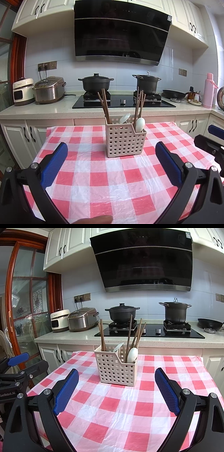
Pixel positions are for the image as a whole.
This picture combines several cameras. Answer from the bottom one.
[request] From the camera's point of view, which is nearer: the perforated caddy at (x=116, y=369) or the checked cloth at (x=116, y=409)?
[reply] the checked cloth
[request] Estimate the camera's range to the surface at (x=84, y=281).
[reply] 119.9 cm
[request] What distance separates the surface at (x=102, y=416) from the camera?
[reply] 26.1 cm
